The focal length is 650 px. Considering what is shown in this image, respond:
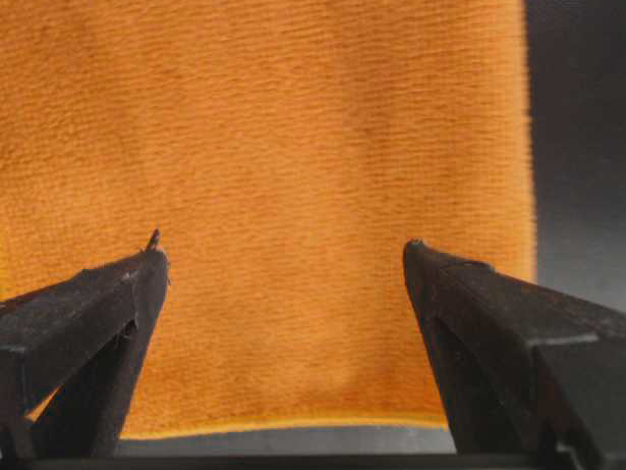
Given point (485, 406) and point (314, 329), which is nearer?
point (485, 406)

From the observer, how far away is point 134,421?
212 millimetres

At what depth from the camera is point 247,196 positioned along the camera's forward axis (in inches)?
7.57

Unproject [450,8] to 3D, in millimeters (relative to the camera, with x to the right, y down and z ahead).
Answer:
(37, -61, 176)

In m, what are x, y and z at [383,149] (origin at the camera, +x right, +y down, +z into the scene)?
(0.020, -0.025, 0.188)

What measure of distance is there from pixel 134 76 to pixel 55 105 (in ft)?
0.09

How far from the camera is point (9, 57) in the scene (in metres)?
0.18

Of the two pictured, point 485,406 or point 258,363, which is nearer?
point 485,406

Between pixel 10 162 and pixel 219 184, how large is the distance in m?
0.06

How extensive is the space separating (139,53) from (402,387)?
0.13 m

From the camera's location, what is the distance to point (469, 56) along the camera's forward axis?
180 mm

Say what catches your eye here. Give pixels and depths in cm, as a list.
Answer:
- towel (290, 125): 18.6 cm

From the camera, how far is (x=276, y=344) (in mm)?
204

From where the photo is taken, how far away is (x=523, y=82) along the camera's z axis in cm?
18.6

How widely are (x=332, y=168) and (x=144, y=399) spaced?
98 millimetres

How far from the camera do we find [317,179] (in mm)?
191

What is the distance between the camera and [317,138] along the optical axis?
0.614 feet
